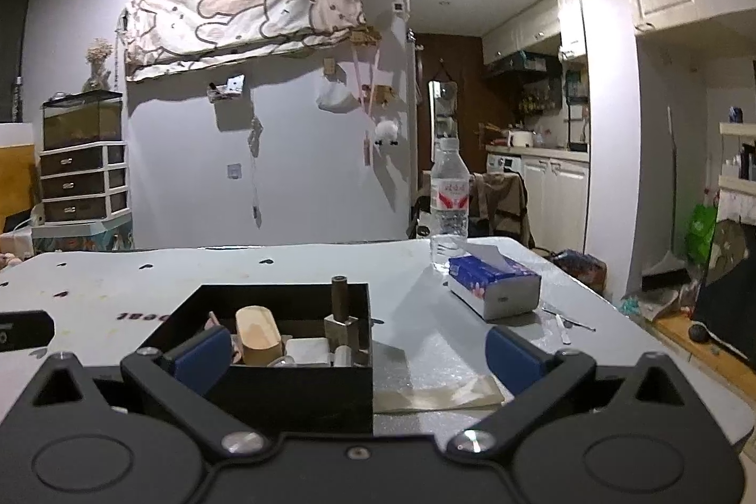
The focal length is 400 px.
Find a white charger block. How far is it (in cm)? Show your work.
Location: (307, 350)
Edge pixels: (285, 352), (329, 352)
Size in the image = 329 − 285 = 44 px
True size ≈ 4.2 cm
Depth = focal length × true size ÷ size in the image = 400 × 4.2 ÷ 44 = 38.2 cm
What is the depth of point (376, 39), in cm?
132.2
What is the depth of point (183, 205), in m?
1.452
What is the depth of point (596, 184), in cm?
180.3
